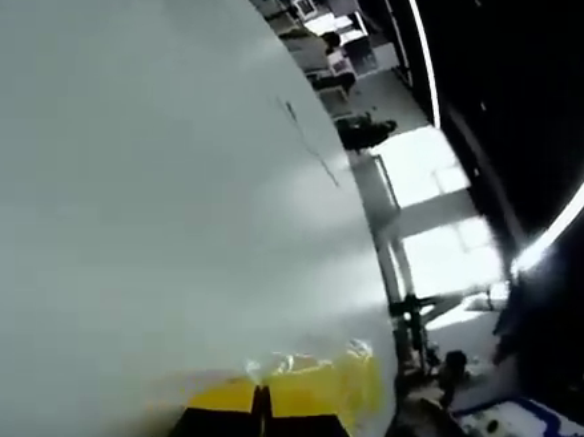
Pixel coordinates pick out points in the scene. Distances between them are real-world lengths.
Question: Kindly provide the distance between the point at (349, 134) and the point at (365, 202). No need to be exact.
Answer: 243 centimetres.

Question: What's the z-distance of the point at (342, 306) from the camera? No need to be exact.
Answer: 37 centimetres.

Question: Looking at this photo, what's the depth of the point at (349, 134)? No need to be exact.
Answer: 381 centimetres.

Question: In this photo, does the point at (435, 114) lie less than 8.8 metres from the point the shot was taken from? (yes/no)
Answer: Yes.

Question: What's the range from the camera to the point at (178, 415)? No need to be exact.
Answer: 9 centimetres.

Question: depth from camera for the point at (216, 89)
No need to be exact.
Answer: 24 centimetres.

